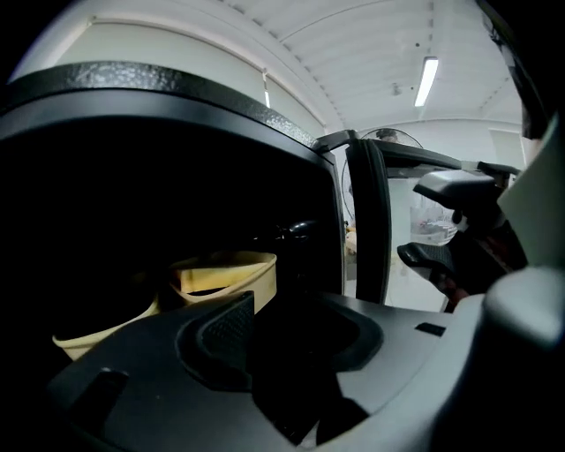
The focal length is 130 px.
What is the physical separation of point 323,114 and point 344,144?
2.637 meters

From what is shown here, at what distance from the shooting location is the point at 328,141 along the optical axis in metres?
0.144

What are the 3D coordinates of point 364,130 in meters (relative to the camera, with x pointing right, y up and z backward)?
(1.973, 2.260, -2.404)

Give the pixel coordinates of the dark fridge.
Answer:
(159, 106)

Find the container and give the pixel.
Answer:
[224, 275]

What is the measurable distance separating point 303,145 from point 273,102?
1527 millimetres

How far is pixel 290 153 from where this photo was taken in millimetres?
94

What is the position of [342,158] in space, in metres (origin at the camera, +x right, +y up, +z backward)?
(1.188, 1.285, -2.215)

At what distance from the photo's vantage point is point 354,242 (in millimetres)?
1568

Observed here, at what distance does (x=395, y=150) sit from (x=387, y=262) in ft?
0.460

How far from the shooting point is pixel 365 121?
88.49 inches

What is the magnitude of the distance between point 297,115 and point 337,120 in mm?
1481

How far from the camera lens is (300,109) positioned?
4.860 ft

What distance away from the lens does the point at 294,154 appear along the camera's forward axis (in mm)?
98

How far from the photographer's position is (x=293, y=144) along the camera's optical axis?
3.82 inches

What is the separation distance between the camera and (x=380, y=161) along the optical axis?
0.117 metres
